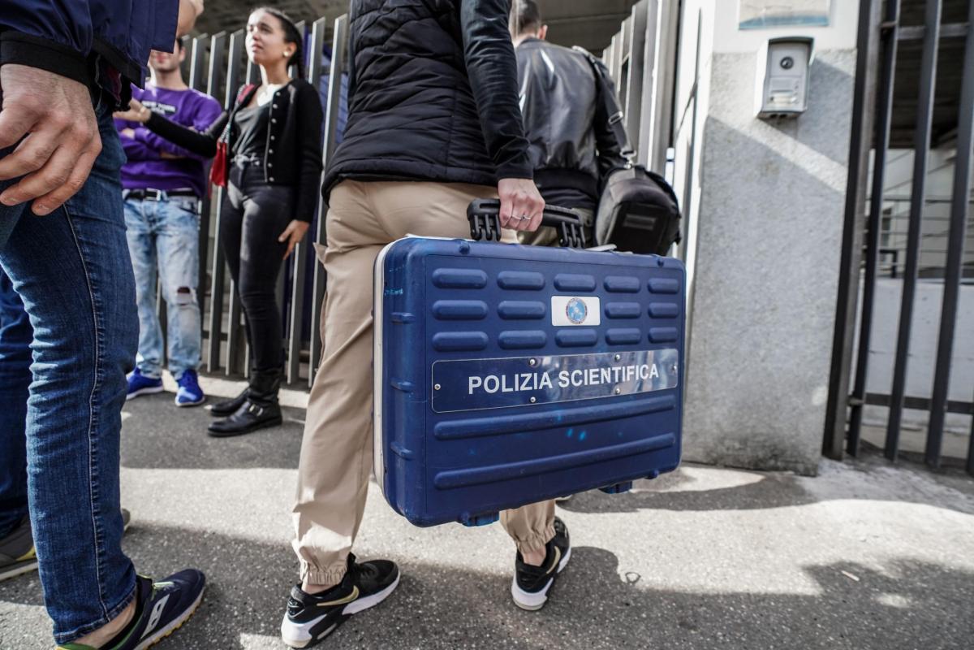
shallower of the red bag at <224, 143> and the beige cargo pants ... The beige cargo pants.
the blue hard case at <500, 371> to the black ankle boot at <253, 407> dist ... 1.54 meters.
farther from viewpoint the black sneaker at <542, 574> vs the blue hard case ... The black sneaker.
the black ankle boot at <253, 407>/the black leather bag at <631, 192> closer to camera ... The black leather bag.
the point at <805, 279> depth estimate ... 2.04 meters.
